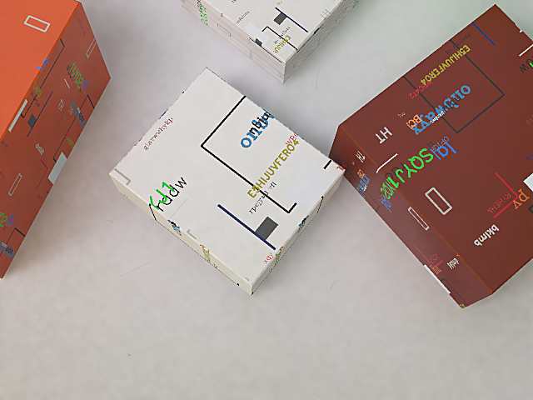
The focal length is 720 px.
Query: Between the box @ column 454, row 157 and pixel column 500, row 197, what's the distance? A rough figure will do. Reply in plain English.
Result: The segment joining the box @ column 454, row 157 and pixel column 500, row 197 has a length of 1 in.
Query: Between pixel column 430, row 267 and pixel column 284, row 154, what's the distance? A rough figure will do. Reply in plain English.
Result: The segment joining pixel column 430, row 267 and pixel column 284, row 154 has a length of 4 in.
Query: Between pixel column 37, row 281 and pixel column 356, row 209, what's the distance? A rough figure will do. Reply in plain English.
Result: The segment joining pixel column 37, row 281 and pixel column 356, row 209 has a length of 7 in.
